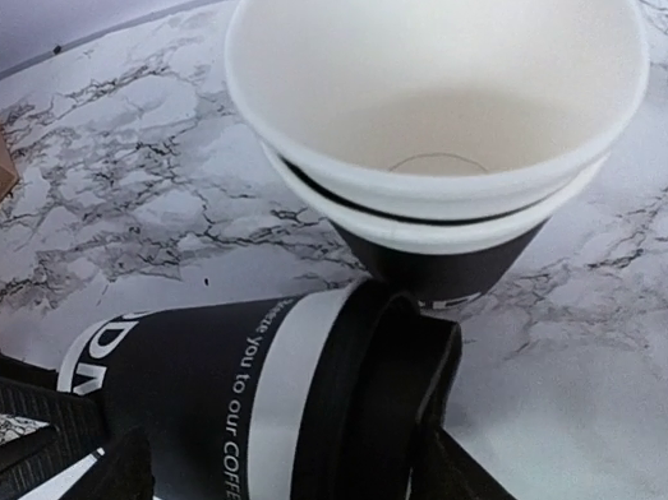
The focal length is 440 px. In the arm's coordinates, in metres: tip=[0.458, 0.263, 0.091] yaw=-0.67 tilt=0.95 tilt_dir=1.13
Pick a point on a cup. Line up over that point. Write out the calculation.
Cup: at (484, 31)
Spot straight below the gripper: (281, 451)
Error right in the picture ≈ 0.067 m
Error up in the picture ≈ 0.102 m
Picture right, in the arm's axes = (cos(yaw), sin(yaw)) = (cos(-0.67), sin(-0.67)) = (0.784, -0.621)
Picture up, in the arm's axes = (-sin(yaw), cos(yaw)) = (0.621, 0.784)
Move = error right × picture right + error up × picture up = 0.067 × (0.784, -0.621) + 0.102 × (0.621, 0.784) = (0.116, 0.038) m
Target = tip + move = (0.458, 0.263) + (0.116, 0.038) = (0.574, 0.301) m
Length of the move = √(0.116² + 0.038²) = 0.122 m
Already lined up (within 0.02 m)? 0.122 ≥ 0.02, so no
